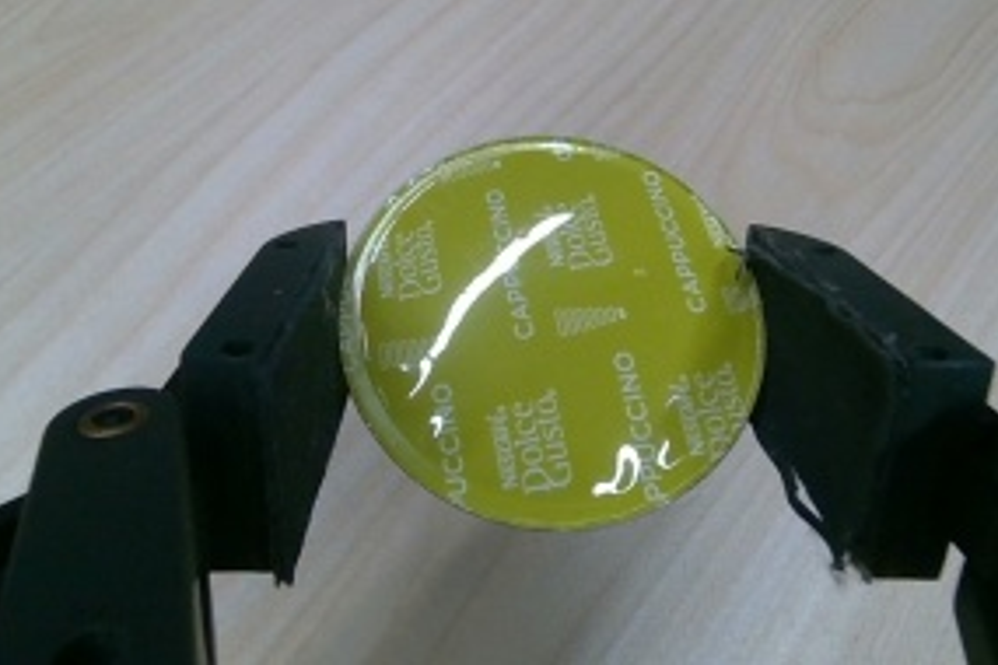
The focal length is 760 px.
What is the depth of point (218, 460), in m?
0.07
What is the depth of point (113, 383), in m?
0.17
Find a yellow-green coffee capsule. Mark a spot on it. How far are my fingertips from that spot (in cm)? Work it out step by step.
Where the fingertips would meet: pixel (544, 295), depth ≈ 11.4 cm
Yellow-green coffee capsule: pixel (555, 316), depth ≈ 8.4 cm
Ahead = object depth − fingertip depth = 8.4 − 11.4 = -3.0 cm
Right of the fingertips ≈ -0.1 cm
Down from the fingertips ≈ 0.0 cm
Straight-line distance = √(ahead² + right² + down²) = √((-3.0)² + (-0.1)² + 0.0²) = 3.0 cm
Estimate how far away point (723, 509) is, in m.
0.16
